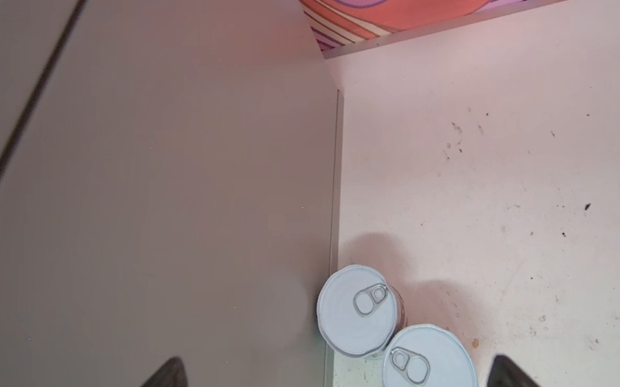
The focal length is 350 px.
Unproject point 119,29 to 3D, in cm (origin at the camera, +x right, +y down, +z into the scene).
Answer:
(-8.1, -6.7, 15.4)

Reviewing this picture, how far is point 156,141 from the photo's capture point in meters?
0.169

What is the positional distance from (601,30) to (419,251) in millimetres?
337

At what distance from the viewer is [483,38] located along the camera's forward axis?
45.3cm

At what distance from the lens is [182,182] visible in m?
0.185

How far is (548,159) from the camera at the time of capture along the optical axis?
14.37 inches

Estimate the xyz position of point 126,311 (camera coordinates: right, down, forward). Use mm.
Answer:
(-73, 44, 150)

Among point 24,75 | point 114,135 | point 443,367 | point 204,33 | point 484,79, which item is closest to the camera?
point 24,75

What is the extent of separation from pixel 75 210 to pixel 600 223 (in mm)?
414

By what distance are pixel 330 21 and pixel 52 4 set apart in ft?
1.519

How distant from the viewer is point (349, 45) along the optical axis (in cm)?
55.5

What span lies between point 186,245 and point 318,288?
20.1 cm

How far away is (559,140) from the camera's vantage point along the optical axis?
1.207 ft

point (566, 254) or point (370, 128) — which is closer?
point (566, 254)

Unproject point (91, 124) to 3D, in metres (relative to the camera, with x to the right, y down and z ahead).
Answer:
(-0.083, -0.025, 0.139)

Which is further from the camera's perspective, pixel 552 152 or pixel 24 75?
pixel 552 152

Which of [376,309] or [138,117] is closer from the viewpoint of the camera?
[138,117]

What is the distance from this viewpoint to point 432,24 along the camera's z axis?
50.7 cm

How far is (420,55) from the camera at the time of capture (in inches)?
18.93

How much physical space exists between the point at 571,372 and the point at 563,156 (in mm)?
198

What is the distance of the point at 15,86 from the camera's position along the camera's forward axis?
117mm

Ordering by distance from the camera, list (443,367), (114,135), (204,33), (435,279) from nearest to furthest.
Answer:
1. (114,135)
2. (204,33)
3. (443,367)
4. (435,279)

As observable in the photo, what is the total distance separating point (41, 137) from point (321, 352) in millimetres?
302
